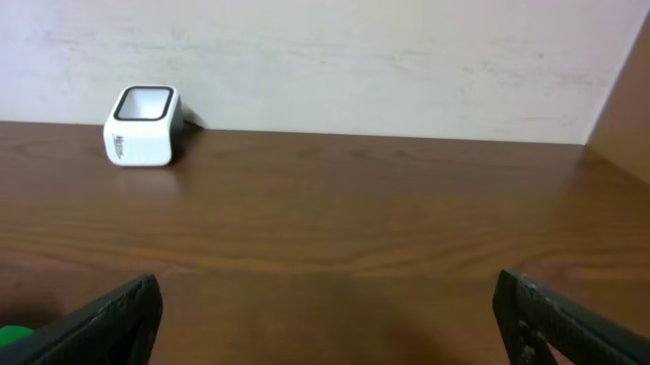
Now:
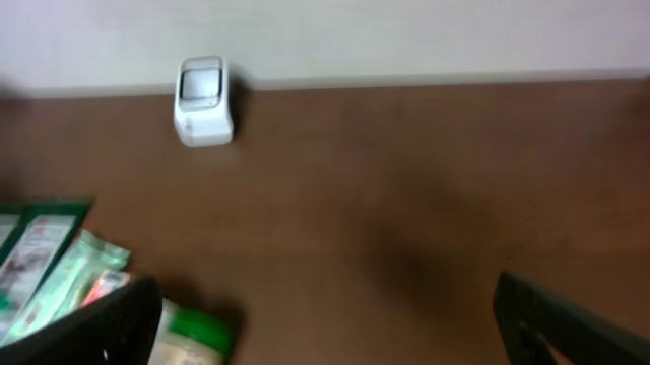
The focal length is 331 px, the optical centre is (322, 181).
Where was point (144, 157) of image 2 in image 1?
[53, 176]
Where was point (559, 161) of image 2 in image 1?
[528, 196]
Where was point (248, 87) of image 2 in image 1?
[200, 125]
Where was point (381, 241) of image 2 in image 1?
[342, 263]
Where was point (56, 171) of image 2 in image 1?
out of view
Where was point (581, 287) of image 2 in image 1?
hidden
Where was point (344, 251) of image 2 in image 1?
[294, 273]
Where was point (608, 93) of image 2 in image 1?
[555, 150]
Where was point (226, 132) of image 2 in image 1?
[165, 153]
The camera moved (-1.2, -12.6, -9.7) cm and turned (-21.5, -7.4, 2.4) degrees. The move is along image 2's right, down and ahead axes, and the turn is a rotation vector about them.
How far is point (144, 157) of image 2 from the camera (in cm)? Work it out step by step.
In image 1: (53, 176)
Lens distortion: small
With the camera's turn undone = (53, 176) rotated by (21.5, 7.4, -2.4) degrees = (100, 62)
Parallax in y = 62 - 157 = -95 px
Pixels from centre = 62 - 181 = -119 px
Depth = (focal length * move down - pixels from centre * move ahead) / parallax = (331 * (-12.6) - (-119) * (-9.7)) / (-95) = (-4170.6 - 1154.3) / (-95) = -5324.9 / (-95) = 56.1 cm
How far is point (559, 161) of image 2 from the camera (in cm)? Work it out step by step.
In image 1: (528, 196)
Lens distortion: small
With the camera's turn undone = (528, 196) rotated by (21.5, 7.4, -2.4) degrees = (607, 51)
Parallax in y = 51 - 161 = -110 px
Pixels from centre = 51 - 181 = -130 px
Depth = (focal length * move down - pixels from centre * move ahead) / parallax = (331 * (-12.6) - (-130) * (-9.7)) / (-110) = (-4170.6 - 1261) / (-110) = -5431.6 / (-110) = 49.4 cm
